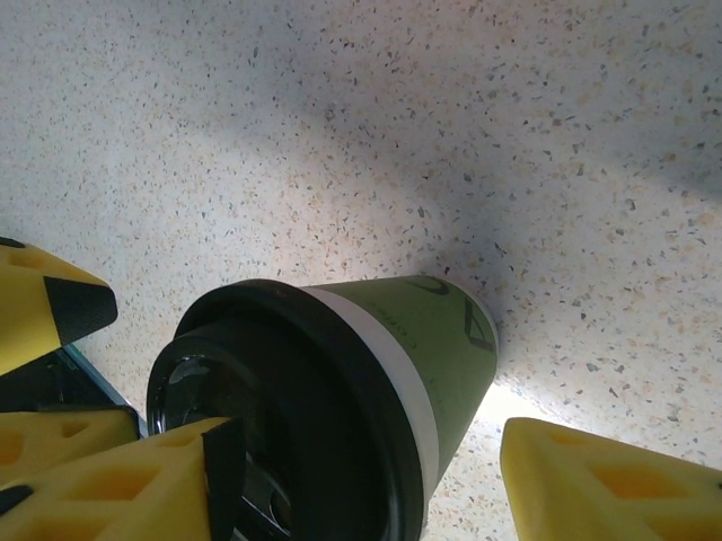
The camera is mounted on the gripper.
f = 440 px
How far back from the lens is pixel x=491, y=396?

200mm.

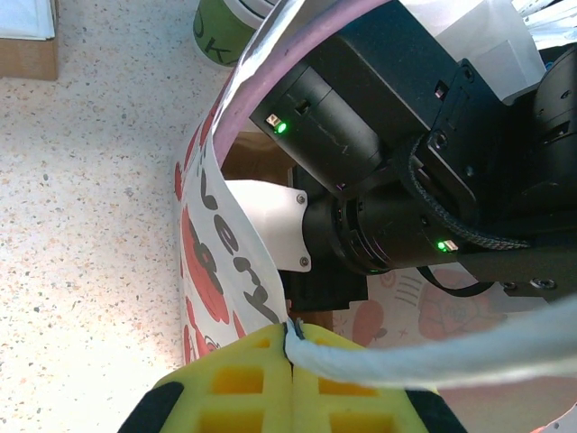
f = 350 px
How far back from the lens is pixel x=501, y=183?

129mm.

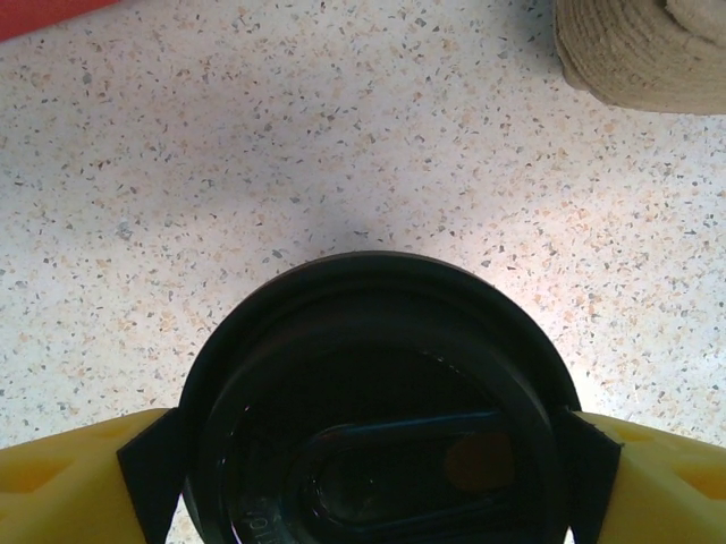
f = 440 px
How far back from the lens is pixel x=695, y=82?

128mm.

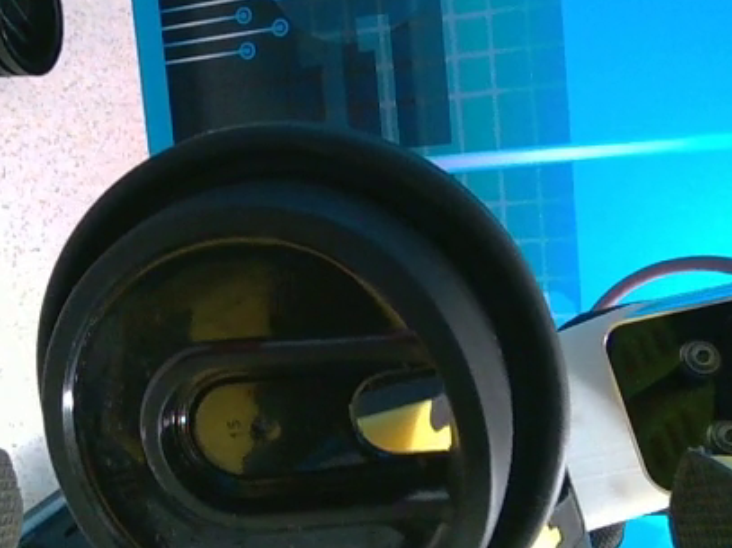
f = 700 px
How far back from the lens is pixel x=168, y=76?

746mm.

